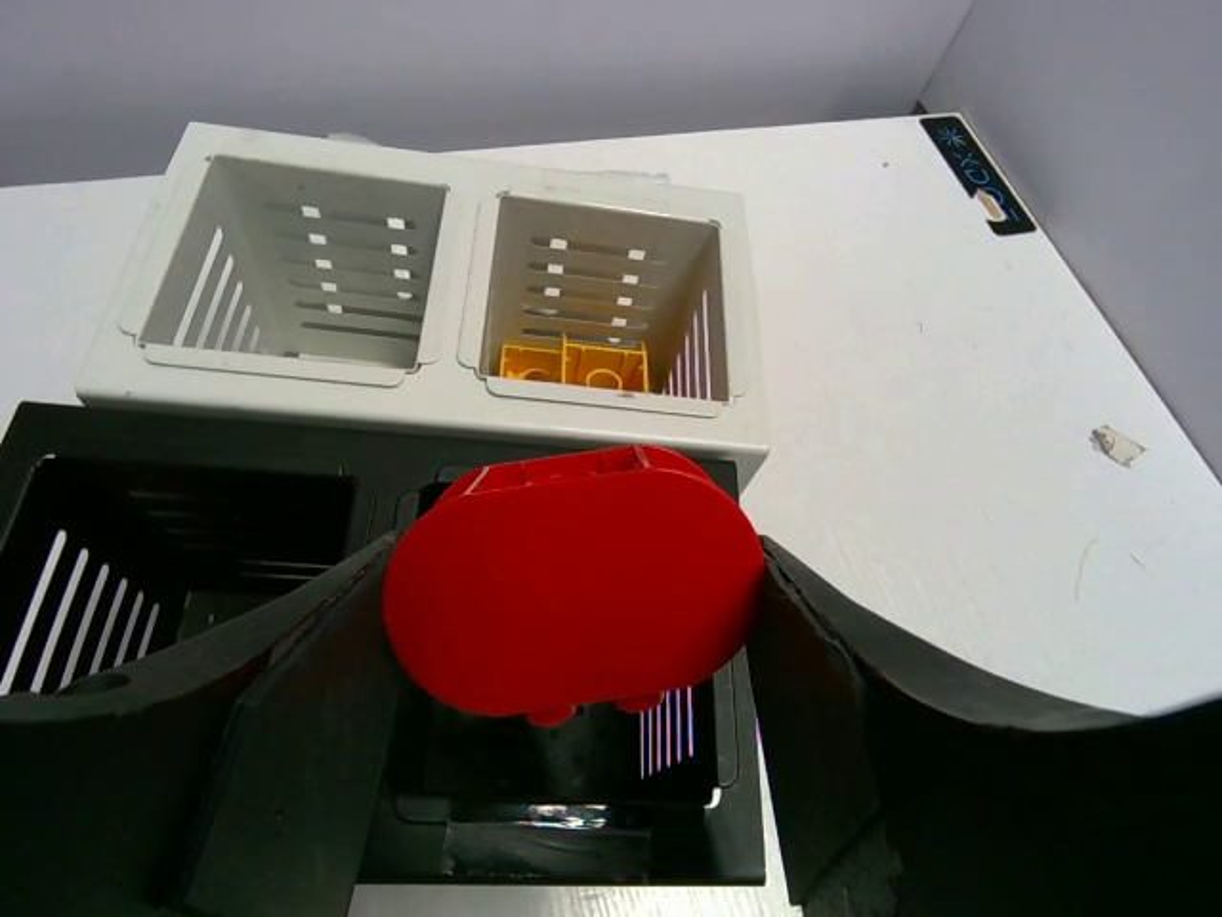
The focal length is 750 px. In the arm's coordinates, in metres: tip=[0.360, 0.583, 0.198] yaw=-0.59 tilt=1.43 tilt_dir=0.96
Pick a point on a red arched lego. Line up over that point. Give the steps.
Red arched lego: pixel (587, 577)
Spot straight below the gripper: (579, 552)
Gap right in the picture ≈ -0.002 m
Gap up in the picture ≈ -0.015 m
Picture right, in the arm's axes = (cos(yaw), sin(yaw)) = (cos(-0.59), sin(-0.59)) = (0.831, -0.556)
Picture up, in the arm's axes = (-sin(yaw), cos(yaw)) = (0.556, 0.831)
Move = gap right × picture right + gap up × picture up = -0.002 × (0.831, -0.556) + (-0.015) × (0.556, 0.831) = (-0.010, -0.011) m
Goal = tip + move = (0.360, 0.583) + (-0.010, -0.011) = (0.350, 0.572) m
Distance to move = √((-0.010)² + (-0.011)²) = 0.015 m
Lined up before the move (within 0.02 m)? 0.015 < 0.02, so yes
